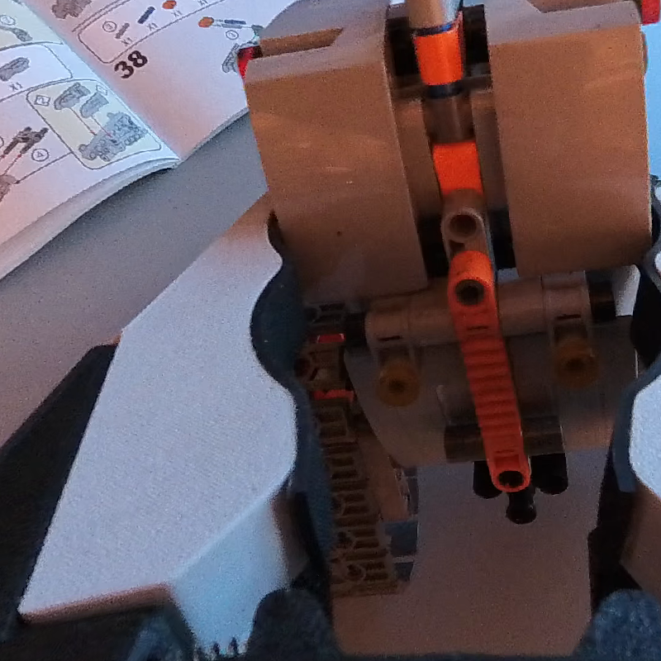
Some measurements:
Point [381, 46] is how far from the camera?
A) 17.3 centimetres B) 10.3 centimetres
B
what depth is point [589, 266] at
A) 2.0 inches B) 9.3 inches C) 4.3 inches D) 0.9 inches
C
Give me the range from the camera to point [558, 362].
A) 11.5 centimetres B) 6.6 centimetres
A
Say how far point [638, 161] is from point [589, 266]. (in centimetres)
2.0 centimetres
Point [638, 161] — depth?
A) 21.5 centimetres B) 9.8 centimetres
B
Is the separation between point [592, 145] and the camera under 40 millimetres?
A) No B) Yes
A
